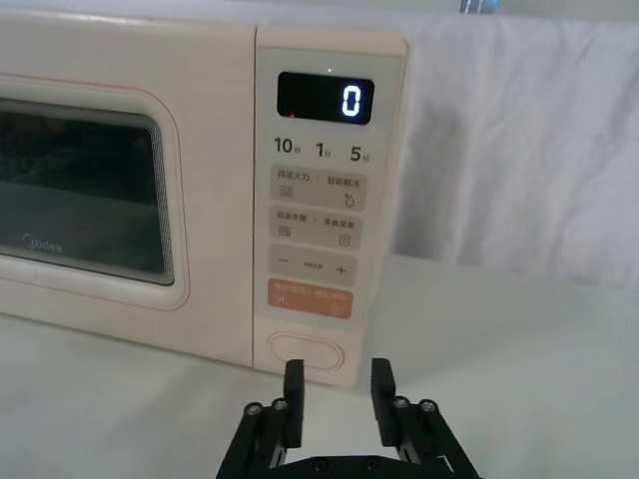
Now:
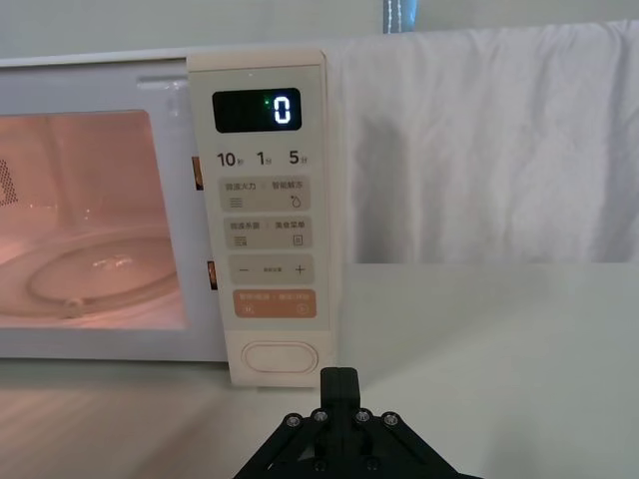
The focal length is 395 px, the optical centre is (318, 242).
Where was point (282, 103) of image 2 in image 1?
[352, 93]
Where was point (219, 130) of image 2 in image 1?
[280, 113]
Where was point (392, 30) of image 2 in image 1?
[472, 7]
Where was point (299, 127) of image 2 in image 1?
[366, 122]
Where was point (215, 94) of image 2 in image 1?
[282, 74]
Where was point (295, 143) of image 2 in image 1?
[359, 139]
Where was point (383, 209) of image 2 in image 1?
[429, 201]
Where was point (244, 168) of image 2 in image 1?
[300, 157]
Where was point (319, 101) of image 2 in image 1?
[394, 97]
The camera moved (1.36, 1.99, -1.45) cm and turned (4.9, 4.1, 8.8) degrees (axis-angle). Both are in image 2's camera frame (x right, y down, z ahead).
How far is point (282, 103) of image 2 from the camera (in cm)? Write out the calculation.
Match in image 1: (352, 93)
Lens distortion: small
With the camera's turn undone = (352, 93) rotated by (-4.9, -4.1, -8.8) degrees = (303, 129)
Disparity in y = 129 - 103 = 26 px
Pixels from centre = 129 - 242 = -113 px
Depth = (focal length × move down - pixels from centre × move ahead) / disparity = (395 × 1.99 - (-113) × (-1.45)) / 26 = (786.05 - 163.85) / 26 = 622.2 / 26 = 23.9 cm
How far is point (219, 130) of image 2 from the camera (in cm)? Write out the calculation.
Match in image 1: (280, 113)
Lens distortion: small
With the camera's turn undone = (280, 113) rotated by (-4.9, -4.1, -8.8) degrees = (236, 157)
Disparity in y = 157 - 130 = 27 px
Pixels from centre = 157 - 242 = -85 px
Depth = (focal length × move down - pixels from centre × move ahead) / disparity = (395 × 1.99 - (-85) × (-1.45)) / 27 = (786.05 - 123.25) / 27 = 662.8 / 27 = 24.5 cm
